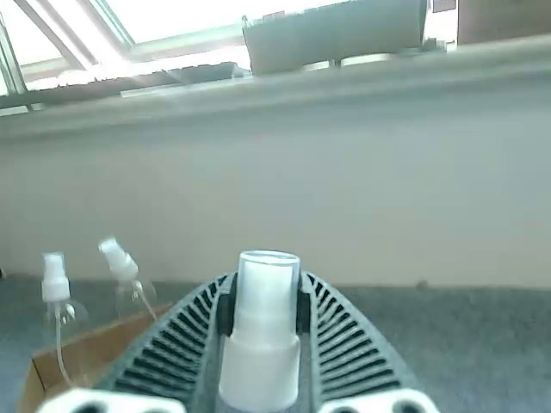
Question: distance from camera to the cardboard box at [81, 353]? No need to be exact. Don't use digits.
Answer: Four hundred eight millimetres.

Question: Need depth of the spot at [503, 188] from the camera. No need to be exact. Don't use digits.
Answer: Four hundred twenty-six millimetres.

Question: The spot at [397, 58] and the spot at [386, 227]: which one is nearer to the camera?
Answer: The spot at [397, 58].

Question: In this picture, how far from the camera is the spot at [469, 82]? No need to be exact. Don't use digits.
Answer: Three hundred ninety millimetres.

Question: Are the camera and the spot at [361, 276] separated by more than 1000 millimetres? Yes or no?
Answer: No.

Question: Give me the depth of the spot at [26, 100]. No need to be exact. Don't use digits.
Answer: Five hundred twenty-six millimetres.

